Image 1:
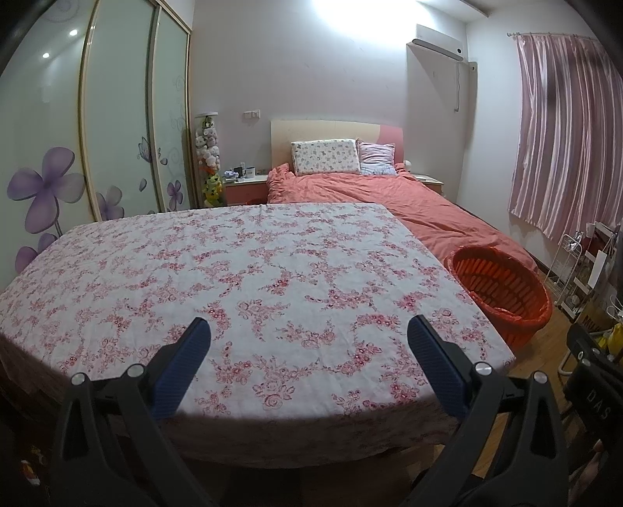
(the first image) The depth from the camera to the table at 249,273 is 39 cm.
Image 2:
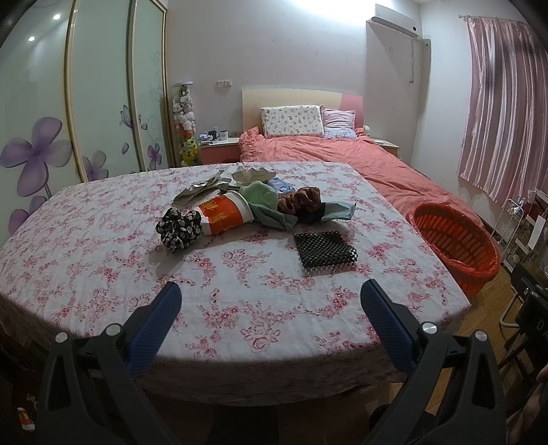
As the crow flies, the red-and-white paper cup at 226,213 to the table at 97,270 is 25 cm.
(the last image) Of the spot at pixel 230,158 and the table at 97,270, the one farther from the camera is the spot at pixel 230,158.
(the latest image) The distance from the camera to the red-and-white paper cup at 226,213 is 35 cm.
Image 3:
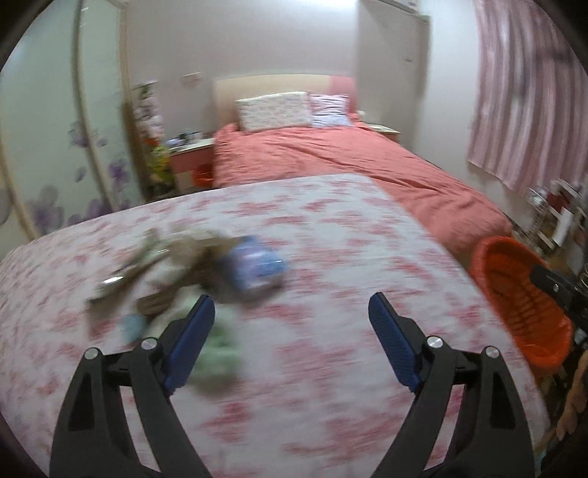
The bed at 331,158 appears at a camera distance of 132 cm.
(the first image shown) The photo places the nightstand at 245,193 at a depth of 221 cm.
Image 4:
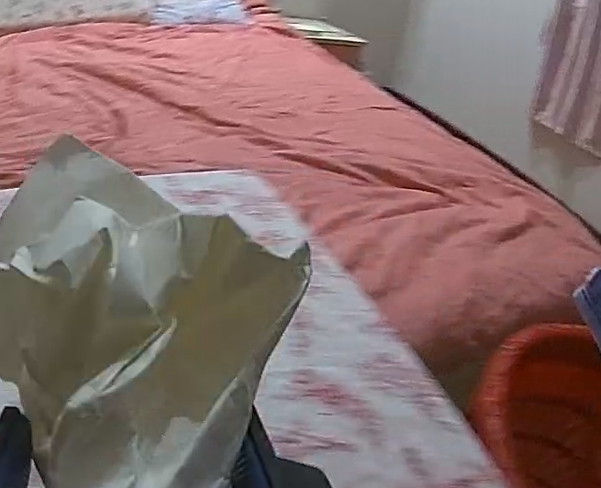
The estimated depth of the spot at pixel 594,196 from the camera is 251 cm.
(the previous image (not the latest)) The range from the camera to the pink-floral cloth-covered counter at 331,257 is 27 cm.
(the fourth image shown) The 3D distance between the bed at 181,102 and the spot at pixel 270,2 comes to 130 cm.
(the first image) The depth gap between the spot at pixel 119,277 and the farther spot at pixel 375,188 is 155 cm.
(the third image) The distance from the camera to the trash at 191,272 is 21 cm.
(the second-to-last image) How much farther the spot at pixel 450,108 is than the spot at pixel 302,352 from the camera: 176 cm.
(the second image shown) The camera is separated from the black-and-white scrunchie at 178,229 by 29 cm.
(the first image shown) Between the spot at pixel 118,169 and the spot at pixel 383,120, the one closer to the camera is the spot at pixel 118,169.
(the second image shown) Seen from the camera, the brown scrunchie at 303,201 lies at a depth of 35 cm.
